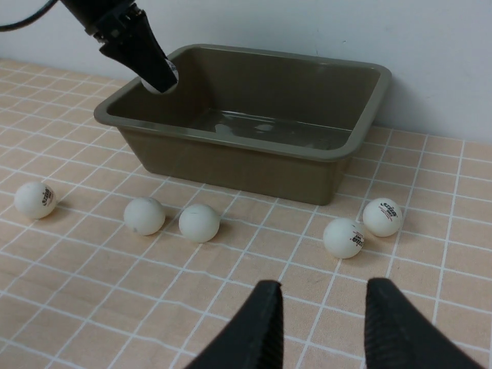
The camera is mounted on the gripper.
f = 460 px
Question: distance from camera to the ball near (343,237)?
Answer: 442 millimetres

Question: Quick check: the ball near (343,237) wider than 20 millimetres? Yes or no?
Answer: yes

